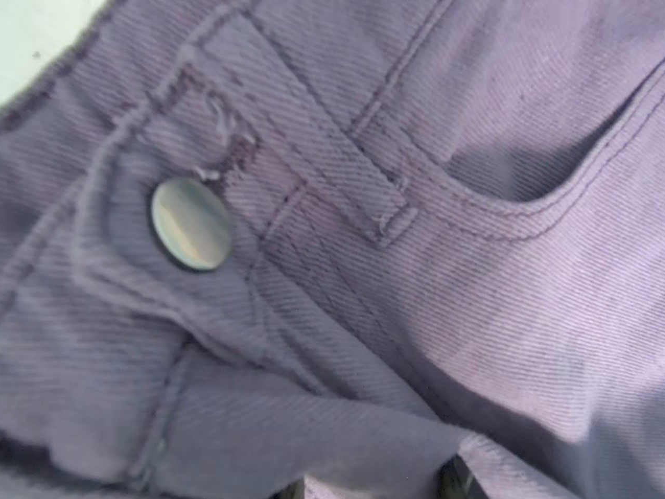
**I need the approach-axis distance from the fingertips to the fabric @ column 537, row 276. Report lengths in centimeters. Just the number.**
3

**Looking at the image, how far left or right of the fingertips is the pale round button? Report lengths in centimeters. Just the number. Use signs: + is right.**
-4

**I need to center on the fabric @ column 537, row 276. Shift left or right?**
right

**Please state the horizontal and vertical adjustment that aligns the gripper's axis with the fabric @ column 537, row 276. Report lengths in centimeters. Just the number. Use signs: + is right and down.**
[5, -4]

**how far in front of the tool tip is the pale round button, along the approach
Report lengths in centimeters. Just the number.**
1

